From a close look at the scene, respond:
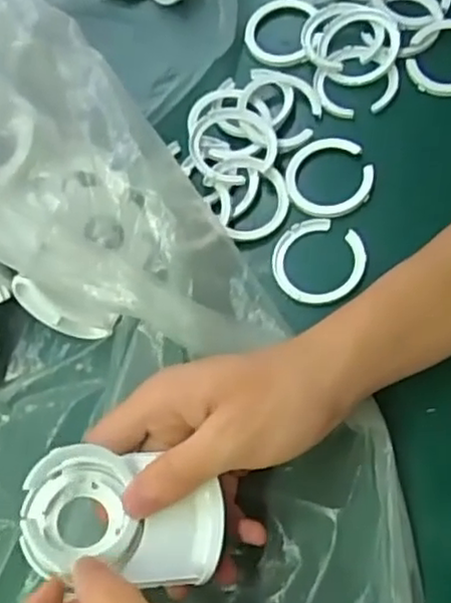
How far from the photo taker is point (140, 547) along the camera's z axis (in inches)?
11.93

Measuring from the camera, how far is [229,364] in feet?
1.017

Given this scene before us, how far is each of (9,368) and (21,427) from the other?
0.040 meters

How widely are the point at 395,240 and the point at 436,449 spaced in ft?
0.395

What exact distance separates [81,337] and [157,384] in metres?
0.106

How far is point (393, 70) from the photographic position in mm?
435

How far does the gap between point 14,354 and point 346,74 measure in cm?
26.2

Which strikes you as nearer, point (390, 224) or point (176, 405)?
point (176, 405)

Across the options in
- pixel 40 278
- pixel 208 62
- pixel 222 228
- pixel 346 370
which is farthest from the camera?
pixel 208 62

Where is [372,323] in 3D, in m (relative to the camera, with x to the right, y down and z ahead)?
(0.065, 0.010, 0.310)

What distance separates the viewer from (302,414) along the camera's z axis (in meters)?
0.299

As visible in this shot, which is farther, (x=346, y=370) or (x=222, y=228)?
(x=222, y=228)

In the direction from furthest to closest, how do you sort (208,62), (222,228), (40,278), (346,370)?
(208,62), (222,228), (40,278), (346,370)

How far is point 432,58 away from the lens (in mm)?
432

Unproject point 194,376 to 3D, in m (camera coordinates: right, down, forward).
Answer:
(-0.013, 0.033, 0.309)

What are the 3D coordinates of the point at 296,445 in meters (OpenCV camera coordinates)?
(0.031, 0.062, 0.301)

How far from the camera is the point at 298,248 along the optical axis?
402 mm

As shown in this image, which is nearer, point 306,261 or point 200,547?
point 200,547

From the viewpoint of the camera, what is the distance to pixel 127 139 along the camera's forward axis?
394 mm

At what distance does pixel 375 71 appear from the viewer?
0.437 meters

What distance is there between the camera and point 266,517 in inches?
13.32

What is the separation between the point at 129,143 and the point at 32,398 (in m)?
0.149

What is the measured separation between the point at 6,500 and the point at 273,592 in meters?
0.150
